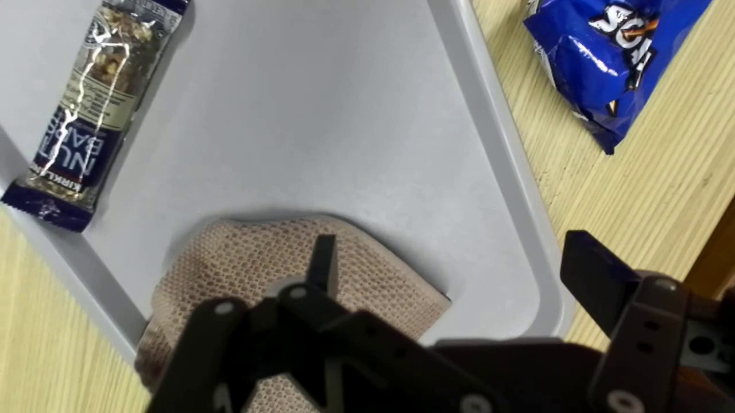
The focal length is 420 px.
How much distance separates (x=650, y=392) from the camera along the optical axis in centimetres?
7.0

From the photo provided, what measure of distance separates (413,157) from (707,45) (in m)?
0.21

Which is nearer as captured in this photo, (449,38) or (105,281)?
(449,38)

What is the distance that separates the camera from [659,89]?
28.5 cm

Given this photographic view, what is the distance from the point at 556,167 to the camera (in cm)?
29.5

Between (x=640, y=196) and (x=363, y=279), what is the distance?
8.31 inches

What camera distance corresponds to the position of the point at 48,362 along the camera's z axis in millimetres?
303

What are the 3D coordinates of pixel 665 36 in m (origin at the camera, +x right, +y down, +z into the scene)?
(0.171, -0.096, 0.244)

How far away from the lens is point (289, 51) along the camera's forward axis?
0.26 meters

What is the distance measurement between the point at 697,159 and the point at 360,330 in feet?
1.06

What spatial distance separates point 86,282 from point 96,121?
4.23 inches

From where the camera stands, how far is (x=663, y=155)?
0.30 meters

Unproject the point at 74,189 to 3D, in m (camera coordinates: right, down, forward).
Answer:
(-0.179, -0.008, 0.252)

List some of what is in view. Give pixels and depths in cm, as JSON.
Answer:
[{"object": "nut bar", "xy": [95, 109], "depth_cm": 23.9}]

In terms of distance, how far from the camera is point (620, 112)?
0.839 ft

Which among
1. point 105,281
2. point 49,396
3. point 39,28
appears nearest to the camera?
point 39,28

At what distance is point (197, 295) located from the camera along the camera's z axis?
25.7 cm

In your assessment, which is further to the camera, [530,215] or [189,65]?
[530,215]
